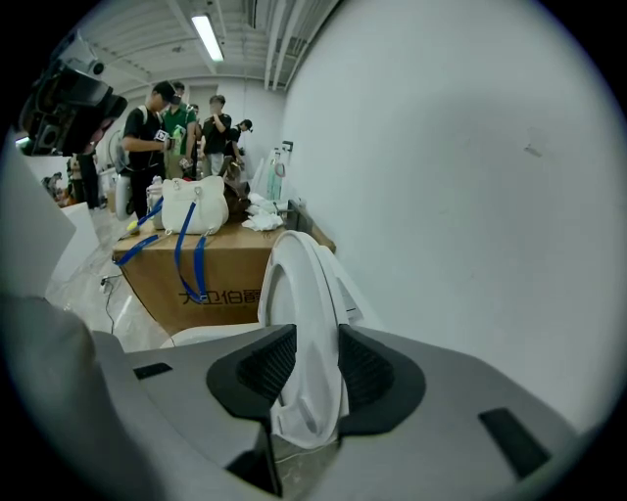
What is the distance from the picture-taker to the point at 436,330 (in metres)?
0.213

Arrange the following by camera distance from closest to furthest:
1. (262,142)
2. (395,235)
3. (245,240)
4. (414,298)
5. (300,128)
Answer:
1. (414,298)
2. (395,235)
3. (245,240)
4. (300,128)
5. (262,142)

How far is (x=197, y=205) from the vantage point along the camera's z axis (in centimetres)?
43.1

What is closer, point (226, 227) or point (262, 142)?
point (226, 227)

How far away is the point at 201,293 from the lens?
456 mm

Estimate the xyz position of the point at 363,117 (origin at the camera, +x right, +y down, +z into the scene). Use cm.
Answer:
(17.1, -47.2, 40.6)

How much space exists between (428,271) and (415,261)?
34 millimetres

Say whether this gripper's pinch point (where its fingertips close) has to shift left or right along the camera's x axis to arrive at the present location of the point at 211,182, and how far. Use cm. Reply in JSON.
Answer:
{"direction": "left", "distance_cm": 37.0}

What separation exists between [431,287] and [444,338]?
0.324 feet

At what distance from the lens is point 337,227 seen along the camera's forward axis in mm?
578

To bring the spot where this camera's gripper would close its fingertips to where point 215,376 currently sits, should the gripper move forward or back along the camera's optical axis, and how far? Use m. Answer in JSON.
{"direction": "back", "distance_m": 0.065}

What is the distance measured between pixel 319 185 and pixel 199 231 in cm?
60.4

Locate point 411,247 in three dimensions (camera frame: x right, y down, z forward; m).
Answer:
(0.202, -0.010, 0.280)

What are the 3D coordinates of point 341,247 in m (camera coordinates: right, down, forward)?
(0.096, -0.017, 0.546)

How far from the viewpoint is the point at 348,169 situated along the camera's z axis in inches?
20.02

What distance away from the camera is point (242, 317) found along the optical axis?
0.645m

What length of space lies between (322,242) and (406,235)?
0.348 metres

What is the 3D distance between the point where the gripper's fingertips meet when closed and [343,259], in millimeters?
441

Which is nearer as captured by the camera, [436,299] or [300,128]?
[436,299]

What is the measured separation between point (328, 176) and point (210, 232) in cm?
56.3

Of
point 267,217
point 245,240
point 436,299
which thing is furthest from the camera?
point 267,217

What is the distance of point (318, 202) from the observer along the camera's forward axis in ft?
2.502

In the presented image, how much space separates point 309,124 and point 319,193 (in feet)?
2.504

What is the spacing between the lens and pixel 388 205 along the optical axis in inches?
13.36

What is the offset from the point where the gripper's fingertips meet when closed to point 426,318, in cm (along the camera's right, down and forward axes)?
(22.3, 7.7, 12.9)

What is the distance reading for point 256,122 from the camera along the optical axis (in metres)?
2.879
